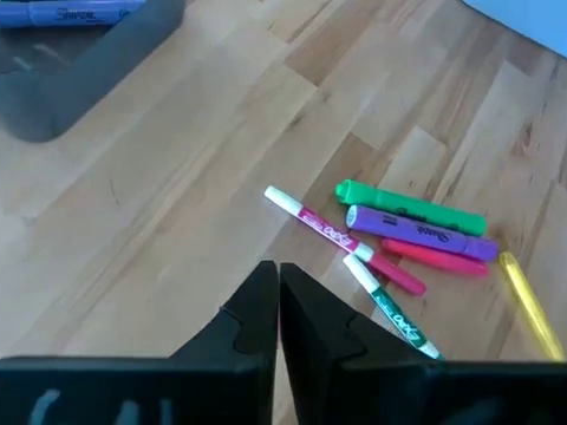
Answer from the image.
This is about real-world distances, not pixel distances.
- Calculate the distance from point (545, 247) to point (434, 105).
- 0.154 m
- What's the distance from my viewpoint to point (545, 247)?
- 0.341 m
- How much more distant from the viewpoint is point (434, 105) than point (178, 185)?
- 0.095 m
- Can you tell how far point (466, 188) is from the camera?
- 0.340 m
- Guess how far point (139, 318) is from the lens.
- 0.232 m
